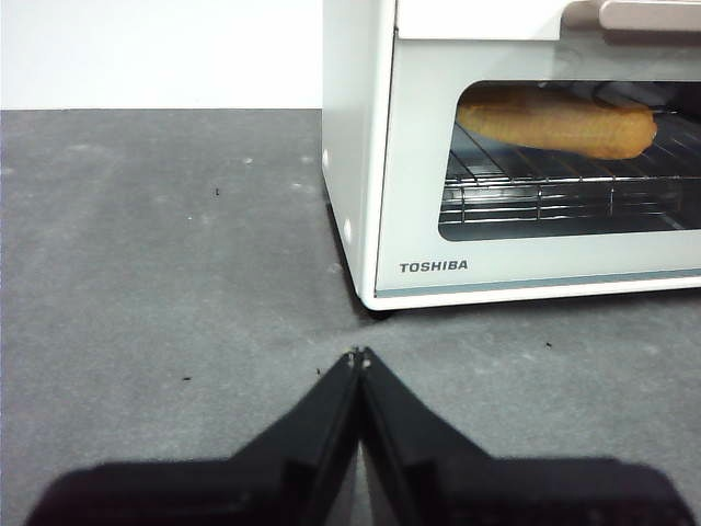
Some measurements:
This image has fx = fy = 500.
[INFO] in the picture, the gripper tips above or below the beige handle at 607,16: below
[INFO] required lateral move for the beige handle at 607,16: right
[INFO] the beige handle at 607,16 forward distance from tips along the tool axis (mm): 112
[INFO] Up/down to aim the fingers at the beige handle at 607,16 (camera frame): up
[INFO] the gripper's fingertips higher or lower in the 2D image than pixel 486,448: higher
